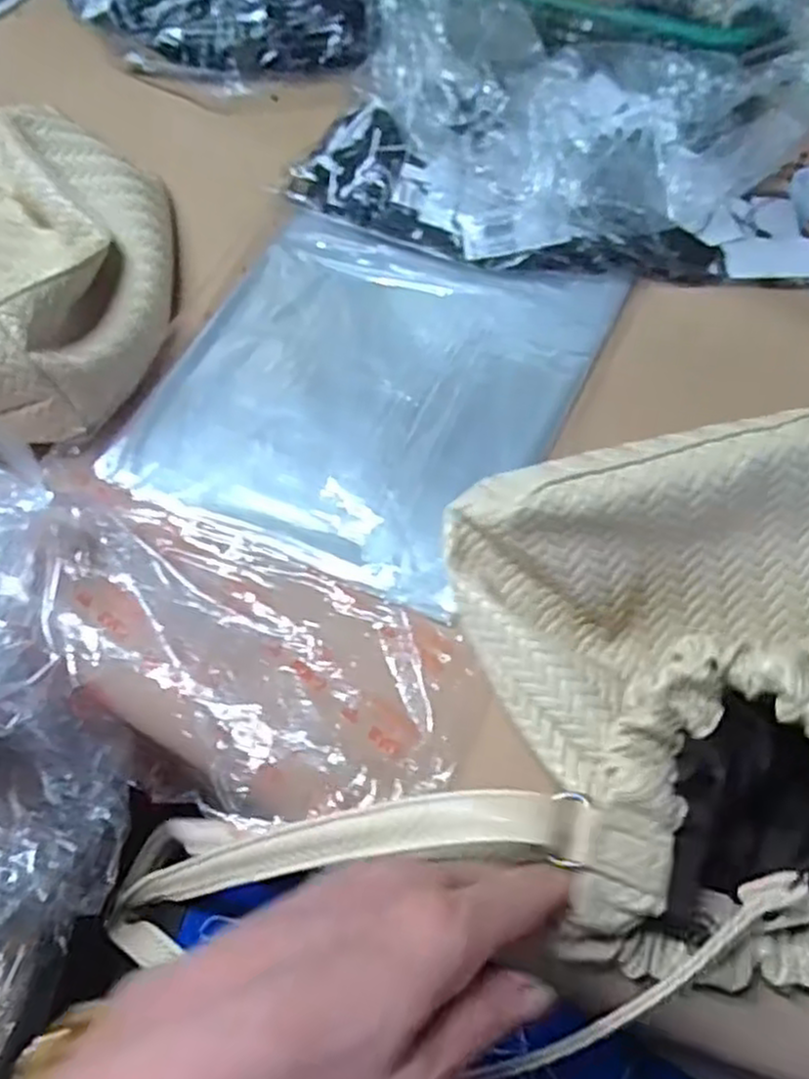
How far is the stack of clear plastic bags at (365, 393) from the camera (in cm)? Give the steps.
Edge pixels: (97, 467), (629, 284)
Real size ~ 34.6 cm
Size in the image = sqrt((629 - 97)**2 + (467 - 284)**2) = 563 px
Focal length ~ 760 px
Depth = focal length * real size / size in the image = 760 * 34.6 / 563 = 46.7 cm
